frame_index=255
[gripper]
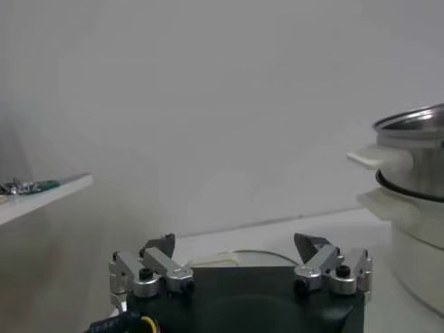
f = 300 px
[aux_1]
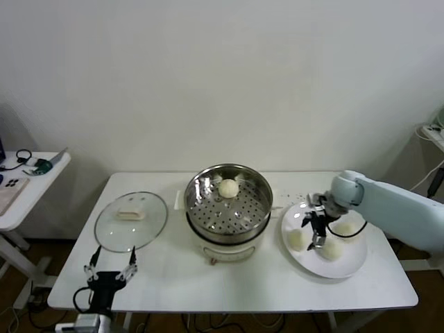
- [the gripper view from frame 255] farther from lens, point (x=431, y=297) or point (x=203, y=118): Point (x=203, y=118)
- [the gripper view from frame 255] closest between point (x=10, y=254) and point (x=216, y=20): Point (x=216, y=20)
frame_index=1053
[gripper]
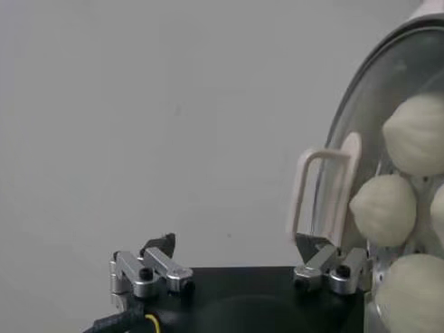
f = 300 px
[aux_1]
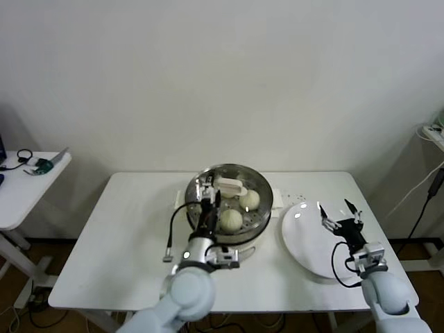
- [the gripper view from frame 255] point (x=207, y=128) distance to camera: 70 cm
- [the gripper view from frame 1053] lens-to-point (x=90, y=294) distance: 58 cm
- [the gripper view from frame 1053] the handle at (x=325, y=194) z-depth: 38 cm
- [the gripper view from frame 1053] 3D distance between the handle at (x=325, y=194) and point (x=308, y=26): 37 cm
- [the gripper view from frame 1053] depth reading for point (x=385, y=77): 30 cm
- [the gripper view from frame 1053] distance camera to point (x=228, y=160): 58 cm
